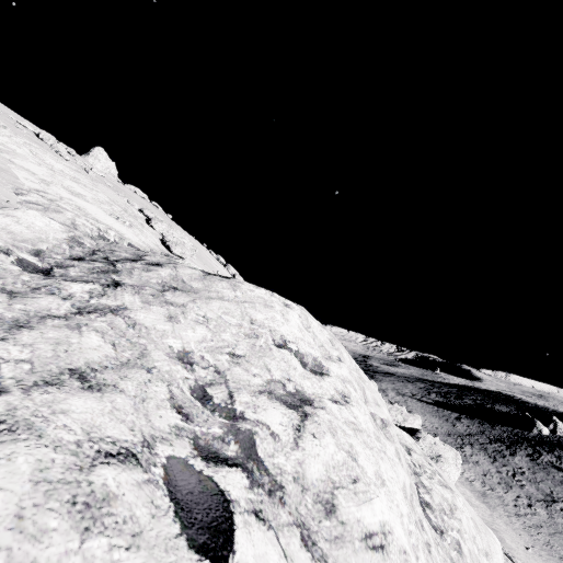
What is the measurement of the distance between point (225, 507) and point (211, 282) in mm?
4302

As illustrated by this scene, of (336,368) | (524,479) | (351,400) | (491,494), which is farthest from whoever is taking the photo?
(524,479)

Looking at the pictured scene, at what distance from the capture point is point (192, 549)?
2.59 metres

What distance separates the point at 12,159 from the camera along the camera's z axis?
10.8m

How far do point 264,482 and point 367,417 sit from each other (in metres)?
3.16

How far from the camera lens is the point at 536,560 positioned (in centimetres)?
2370

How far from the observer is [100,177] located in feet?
67.5

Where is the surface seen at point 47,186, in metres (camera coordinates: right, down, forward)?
(-7.23, -2.90, 10.35)

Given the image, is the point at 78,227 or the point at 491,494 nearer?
the point at 78,227

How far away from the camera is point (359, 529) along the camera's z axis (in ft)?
13.5

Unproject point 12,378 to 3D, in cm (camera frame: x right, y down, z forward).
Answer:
(-238, 86, 292)

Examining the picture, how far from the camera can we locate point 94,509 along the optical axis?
7.56 ft

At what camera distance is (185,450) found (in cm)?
357

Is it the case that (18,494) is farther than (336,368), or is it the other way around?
(336,368)

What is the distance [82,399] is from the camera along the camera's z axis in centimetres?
318

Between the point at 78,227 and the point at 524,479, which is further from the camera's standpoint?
the point at 524,479

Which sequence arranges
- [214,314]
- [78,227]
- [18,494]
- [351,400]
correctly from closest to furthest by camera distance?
[18,494]
[214,314]
[351,400]
[78,227]

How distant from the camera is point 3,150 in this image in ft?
36.4

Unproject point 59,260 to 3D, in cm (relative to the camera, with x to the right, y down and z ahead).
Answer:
(-389, -37, 588)

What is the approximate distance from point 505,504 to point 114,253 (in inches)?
1654

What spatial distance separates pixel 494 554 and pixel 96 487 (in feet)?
43.1

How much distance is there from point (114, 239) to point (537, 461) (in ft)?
189

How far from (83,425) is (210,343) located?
2541 mm
